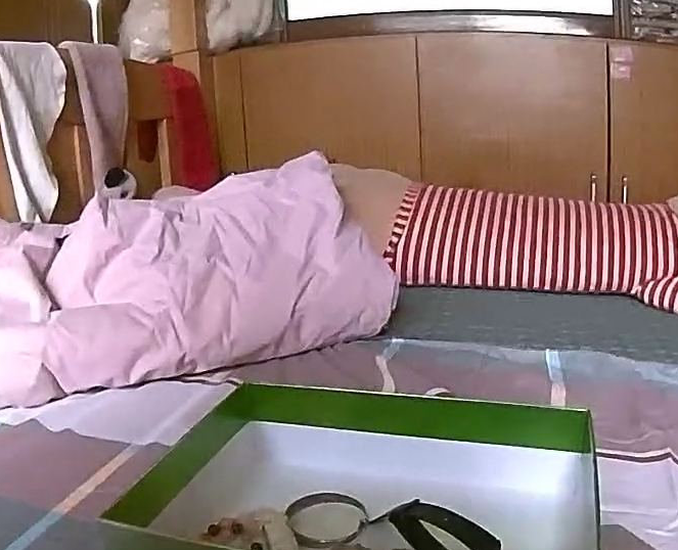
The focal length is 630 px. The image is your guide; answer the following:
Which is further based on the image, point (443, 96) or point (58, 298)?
point (443, 96)

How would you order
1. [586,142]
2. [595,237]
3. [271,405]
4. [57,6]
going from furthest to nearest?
[57,6], [586,142], [595,237], [271,405]

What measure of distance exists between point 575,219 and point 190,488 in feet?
2.719

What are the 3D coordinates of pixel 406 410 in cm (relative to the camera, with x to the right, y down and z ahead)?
(5.1, 10.0, 46.1)

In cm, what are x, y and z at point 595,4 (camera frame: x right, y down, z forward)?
(53.2, -60.1, 117.9)

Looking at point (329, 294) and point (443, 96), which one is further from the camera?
point (443, 96)

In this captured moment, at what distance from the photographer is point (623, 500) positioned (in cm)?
42.5

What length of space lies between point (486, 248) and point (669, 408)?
50.1cm

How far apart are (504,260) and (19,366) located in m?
0.749

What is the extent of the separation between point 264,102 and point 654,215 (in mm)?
822

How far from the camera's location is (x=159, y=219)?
31.31 inches

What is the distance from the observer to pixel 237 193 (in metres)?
0.868

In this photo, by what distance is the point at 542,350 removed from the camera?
75.6 centimetres

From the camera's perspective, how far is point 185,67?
1.301m

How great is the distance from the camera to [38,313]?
680 mm

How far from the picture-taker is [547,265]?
100.5 centimetres

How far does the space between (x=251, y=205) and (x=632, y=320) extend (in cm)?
57.1

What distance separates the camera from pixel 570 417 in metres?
0.421

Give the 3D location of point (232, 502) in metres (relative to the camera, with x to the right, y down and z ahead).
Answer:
(-0.081, 0.170, 0.449)

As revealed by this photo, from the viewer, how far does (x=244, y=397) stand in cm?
49.3

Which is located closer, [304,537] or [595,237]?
[304,537]

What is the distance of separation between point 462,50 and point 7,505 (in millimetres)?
1125

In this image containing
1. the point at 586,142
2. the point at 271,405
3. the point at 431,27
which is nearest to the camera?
the point at 271,405
